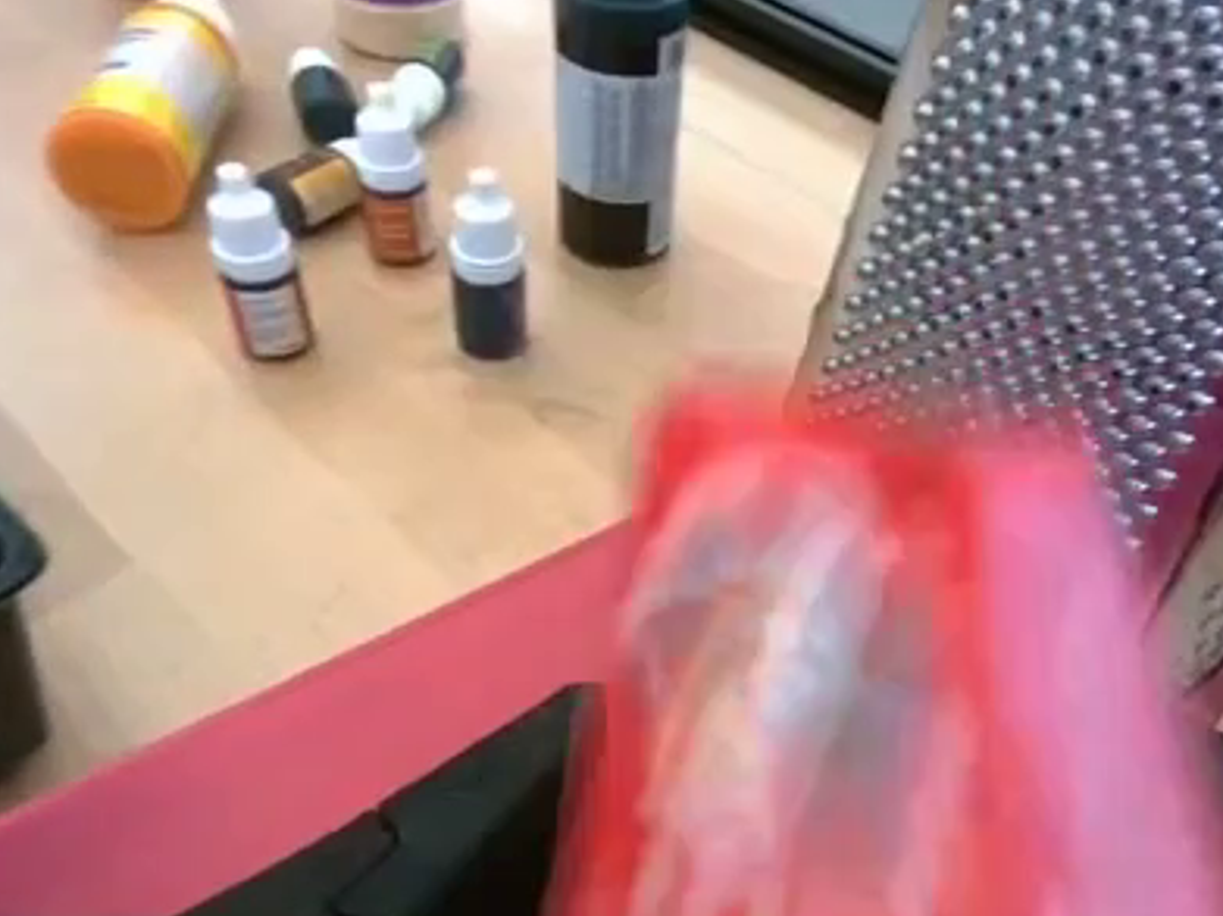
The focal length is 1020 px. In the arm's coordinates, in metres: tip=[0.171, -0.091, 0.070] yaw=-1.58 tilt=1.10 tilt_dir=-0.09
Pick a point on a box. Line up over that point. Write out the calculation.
Box: pixel (674, 767)
Going straight down, the gripper lands at: (834, 721)
Error right in the picture ≈ -0.019 m
Error up in the picture ≈ -0.020 m
Picture right, in the arm's axes = (cos(yaw), sin(yaw)) = (cos(-1.58), sin(-1.58)) = (-0.009, -1.000)
Picture up, in the arm's axes = (-sin(yaw), cos(yaw)) = (1.000, -0.009)
Move = error right * picture right + error up * picture up = -0.019 * (-0.009, -1.000) + (-0.020) * (1.000, -0.009) = (-0.020, 0.019) m
Goal = tip + move = (0.171, -0.091) + (-0.020, 0.019) = (0.151, -0.072) m
Distance to move = sqrt((-0.020)^2 + 0.019^2) = 0.028 m
Lined up already (within 0.02 m)? 0.028 >= 0.02, so no
